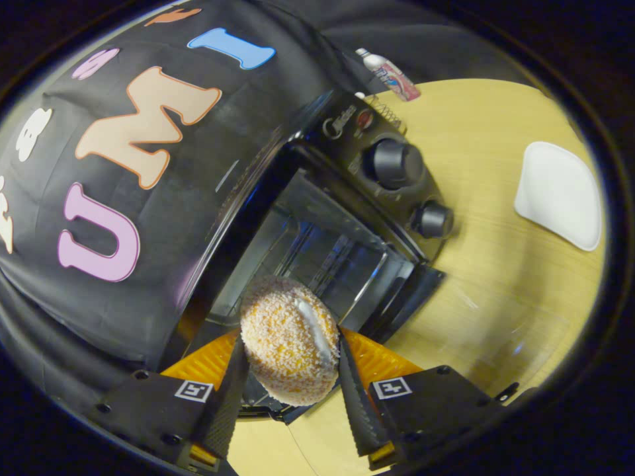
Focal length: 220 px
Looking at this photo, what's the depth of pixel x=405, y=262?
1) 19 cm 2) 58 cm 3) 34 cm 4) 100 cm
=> 1) 19 cm
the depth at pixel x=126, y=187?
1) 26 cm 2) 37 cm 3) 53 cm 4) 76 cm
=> 2) 37 cm
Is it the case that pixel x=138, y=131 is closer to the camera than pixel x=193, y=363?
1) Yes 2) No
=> 2) No
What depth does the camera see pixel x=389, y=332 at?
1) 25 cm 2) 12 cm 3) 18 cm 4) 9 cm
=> 3) 18 cm
